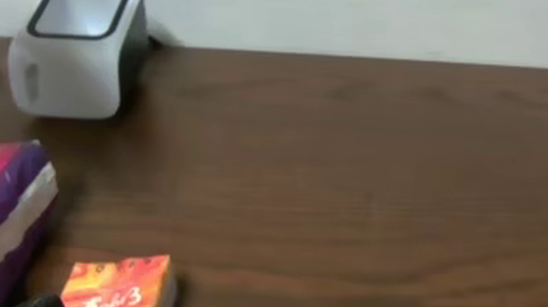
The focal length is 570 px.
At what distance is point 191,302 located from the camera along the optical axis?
319 mm

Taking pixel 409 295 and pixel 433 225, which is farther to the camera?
pixel 433 225

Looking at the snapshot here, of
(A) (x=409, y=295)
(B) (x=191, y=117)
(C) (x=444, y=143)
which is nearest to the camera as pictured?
(A) (x=409, y=295)

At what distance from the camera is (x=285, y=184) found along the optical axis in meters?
0.410

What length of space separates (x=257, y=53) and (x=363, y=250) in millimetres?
316

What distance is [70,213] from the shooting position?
15.23 inches

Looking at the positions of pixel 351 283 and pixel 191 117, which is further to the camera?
pixel 191 117

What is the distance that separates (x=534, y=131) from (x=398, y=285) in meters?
0.231

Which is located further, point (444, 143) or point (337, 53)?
point (337, 53)

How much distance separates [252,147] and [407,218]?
0.459 feet

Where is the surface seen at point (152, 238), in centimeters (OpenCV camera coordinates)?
(-7.3, 5.2, 36.5)

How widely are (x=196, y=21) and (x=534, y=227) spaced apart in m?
0.398

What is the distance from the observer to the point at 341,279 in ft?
1.083

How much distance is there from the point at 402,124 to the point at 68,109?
0.277 m

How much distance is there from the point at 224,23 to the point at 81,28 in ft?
0.525

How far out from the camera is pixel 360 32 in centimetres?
58.5

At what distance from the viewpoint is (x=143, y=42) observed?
1.812ft

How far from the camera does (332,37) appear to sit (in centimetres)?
59.2

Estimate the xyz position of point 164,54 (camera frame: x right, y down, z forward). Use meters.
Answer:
(-0.110, -0.102, 0.603)

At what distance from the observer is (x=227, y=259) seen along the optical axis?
1.140ft

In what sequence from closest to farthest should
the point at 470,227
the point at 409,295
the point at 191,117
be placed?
the point at 409,295
the point at 470,227
the point at 191,117

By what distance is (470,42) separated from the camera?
0.575 m

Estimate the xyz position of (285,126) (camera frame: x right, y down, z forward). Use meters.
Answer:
(0.011, -0.023, 0.480)
